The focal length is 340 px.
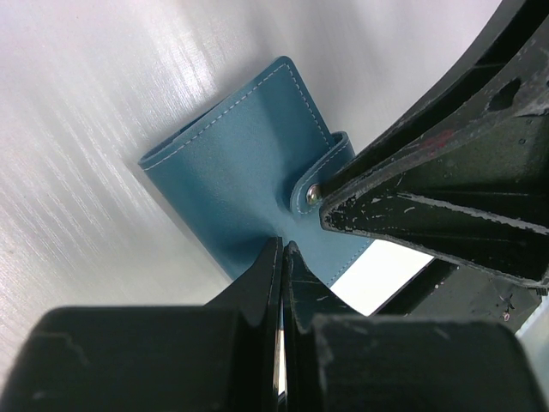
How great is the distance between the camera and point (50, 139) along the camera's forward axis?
11.5 cm

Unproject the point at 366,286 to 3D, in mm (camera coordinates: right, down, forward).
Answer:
(54, 49, 206)

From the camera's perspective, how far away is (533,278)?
4.31 inches

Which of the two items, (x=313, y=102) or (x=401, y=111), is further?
(x=401, y=111)

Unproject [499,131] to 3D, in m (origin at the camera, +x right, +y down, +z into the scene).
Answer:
(0.064, -0.022, 0.096)

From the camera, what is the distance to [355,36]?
0.538ft

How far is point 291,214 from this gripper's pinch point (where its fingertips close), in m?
0.017

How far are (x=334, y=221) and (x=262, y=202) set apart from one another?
0.102ft

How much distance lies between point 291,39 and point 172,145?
0.073m

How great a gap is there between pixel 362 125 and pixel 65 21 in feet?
0.443

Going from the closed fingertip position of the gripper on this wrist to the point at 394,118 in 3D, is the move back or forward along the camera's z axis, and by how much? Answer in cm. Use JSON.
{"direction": "forward", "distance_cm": 3.8}

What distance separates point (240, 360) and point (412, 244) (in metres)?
0.105

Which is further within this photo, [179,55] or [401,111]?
[401,111]

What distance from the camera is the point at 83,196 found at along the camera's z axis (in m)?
0.123

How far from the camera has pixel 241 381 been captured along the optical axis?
0.042m

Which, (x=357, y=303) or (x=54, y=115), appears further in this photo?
(x=357, y=303)

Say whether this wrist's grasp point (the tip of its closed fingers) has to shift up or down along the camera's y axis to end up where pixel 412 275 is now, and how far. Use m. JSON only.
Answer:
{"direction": "down", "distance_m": 0.027}

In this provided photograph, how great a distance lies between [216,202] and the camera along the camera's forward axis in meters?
0.136

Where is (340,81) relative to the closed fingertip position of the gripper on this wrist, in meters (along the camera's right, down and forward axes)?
(0.030, -0.081, 0.016)

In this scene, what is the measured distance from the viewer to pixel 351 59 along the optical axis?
166 mm

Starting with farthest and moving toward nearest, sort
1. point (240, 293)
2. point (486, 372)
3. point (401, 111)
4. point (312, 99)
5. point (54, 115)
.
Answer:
point (401, 111) > point (312, 99) > point (54, 115) > point (240, 293) > point (486, 372)

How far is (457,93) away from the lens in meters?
0.113

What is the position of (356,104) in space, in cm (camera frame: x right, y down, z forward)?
(4.0, -5.3, 17.3)

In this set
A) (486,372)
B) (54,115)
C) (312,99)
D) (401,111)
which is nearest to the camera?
(486,372)

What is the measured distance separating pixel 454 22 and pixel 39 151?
0.721ft

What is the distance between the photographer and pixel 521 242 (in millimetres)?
116

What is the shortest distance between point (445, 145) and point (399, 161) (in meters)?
0.017
